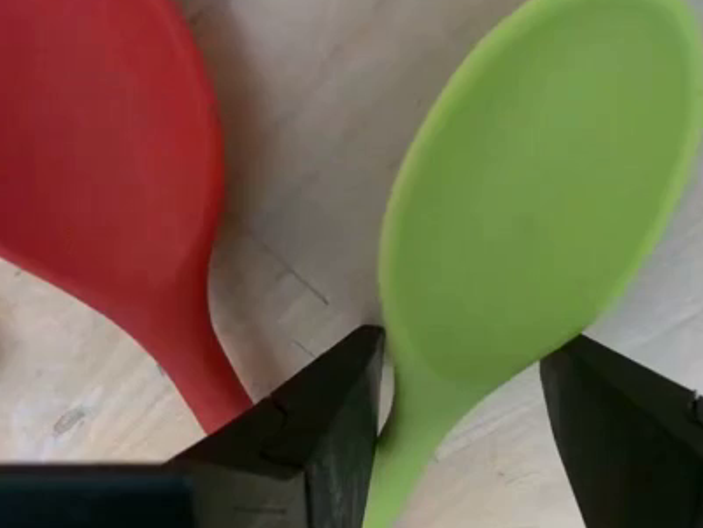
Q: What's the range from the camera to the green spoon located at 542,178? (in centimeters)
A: Its depth is about 8 cm.
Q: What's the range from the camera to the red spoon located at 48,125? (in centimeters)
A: Its depth is about 9 cm.
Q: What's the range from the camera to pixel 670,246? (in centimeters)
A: Its depth is about 8 cm.
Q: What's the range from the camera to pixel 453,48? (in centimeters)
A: Its depth is about 8 cm.
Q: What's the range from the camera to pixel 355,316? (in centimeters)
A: Its depth is about 10 cm.
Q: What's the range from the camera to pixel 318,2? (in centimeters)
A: Its depth is about 8 cm.
